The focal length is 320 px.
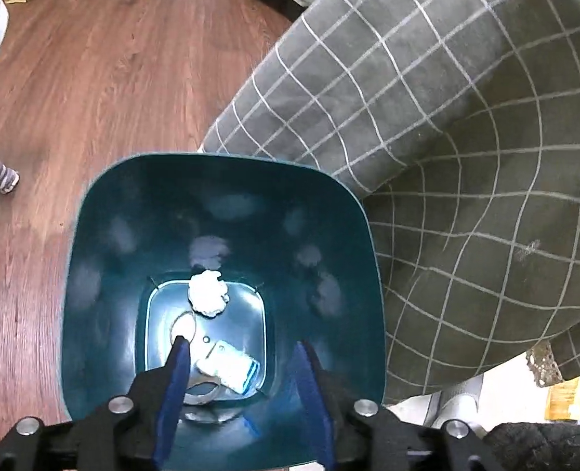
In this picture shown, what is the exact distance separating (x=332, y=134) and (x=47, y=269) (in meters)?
0.465

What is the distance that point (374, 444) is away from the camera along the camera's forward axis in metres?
0.061

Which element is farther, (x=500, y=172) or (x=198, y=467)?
(x=500, y=172)

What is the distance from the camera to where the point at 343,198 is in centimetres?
26.1

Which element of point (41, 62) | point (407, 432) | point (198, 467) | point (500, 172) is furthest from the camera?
point (41, 62)

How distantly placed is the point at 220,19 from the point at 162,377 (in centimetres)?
101.8

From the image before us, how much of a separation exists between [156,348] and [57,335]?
0.164 metres

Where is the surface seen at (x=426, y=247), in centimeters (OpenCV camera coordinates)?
(11.6, 0.8, 25.2)

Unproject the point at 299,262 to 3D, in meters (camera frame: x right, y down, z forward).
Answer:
(0.011, 0.031, 0.366)

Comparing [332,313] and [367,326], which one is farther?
[332,313]

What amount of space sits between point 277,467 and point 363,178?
8.48 inches

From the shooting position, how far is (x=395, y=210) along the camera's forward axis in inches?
11.97

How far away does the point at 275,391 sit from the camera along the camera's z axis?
407 millimetres

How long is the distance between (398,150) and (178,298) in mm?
363

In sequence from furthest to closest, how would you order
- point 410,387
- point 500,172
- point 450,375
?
point 410,387
point 450,375
point 500,172

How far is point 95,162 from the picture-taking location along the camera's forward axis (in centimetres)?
50.2

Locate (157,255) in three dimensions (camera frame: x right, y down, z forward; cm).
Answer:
(-16.7, 2.3, 37.9)

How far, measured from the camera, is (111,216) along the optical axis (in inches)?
9.31

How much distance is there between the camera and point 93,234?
212 millimetres

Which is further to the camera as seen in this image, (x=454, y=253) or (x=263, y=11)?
(x=263, y=11)

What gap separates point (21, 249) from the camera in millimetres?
397

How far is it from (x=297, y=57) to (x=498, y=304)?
230 millimetres

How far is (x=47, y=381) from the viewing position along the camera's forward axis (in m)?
0.337
